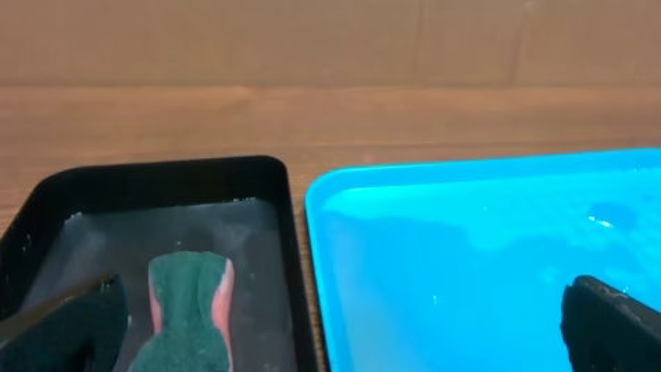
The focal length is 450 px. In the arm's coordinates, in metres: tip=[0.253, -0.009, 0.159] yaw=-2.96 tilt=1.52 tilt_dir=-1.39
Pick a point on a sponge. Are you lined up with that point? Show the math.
Sponge: at (185, 354)
Spot straight below the gripper: below the image
Gap right in the image ≈ -0.075 m
Gap up in the image ≈ 0.079 m
Image right, in the arm's axes = (cos(yaw), sin(yaw)) = (cos(-2.96), sin(-2.96)) = (-0.984, -0.181)
Image up, in the arm's axes = (-sin(yaw), cos(yaw)) = (0.181, -0.984)
Move = gap right × image right + gap up × image up = -0.075 × (-0.984, -0.181) + 0.079 × (0.181, -0.984) = (0.088, -0.064) m
Goal = tip + move = (0.253, -0.009) + (0.088, -0.064) = (0.341, -0.073) m
Length of the move = √(0.088² + (-0.064)²) = 0.109 m
Lined up (within 0.02 m)? 0.109 ≥ 0.02, so no
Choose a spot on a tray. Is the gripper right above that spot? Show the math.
Tray: at (453, 243)
Spot straight below the gripper: below the image
Gap right in the image ≈ 0.092 m
Gap up in the image ≈ 0.201 m
Image right, in the arm's axes = (cos(yaw), sin(yaw)) = (cos(-2.96), sin(-2.96)) = (-0.984, -0.181)
Image up, in the arm's axes = (-sin(yaw), cos(yaw)) = (0.181, -0.984)
Move = gap right × image right + gap up × image up = 0.092 × (-0.984, -0.181) + 0.201 × (0.181, -0.984) = (-0.054, -0.214) m
Goal = tip + move = (0.253, -0.009) + (-0.054, -0.214) = (0.199, -0.223) m
Length of the move = √((-0.054)² + (-0.214)²) = 0.221 m
Lined up (within 0.02 m)? 0.221 ≥ 0.02, so no
